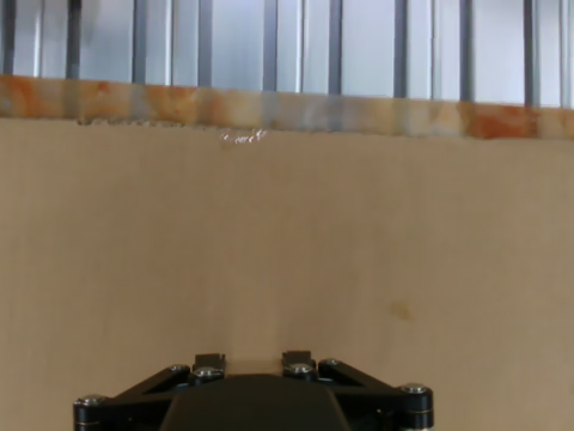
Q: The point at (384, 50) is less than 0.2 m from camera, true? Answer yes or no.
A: no
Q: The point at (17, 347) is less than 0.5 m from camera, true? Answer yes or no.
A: yes
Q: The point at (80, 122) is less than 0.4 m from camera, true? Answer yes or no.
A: yes
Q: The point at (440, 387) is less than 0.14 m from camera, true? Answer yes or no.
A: no
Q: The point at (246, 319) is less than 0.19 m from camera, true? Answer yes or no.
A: no
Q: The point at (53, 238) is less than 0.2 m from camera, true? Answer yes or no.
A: no
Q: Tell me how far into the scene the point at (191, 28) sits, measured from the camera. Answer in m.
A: 0.329
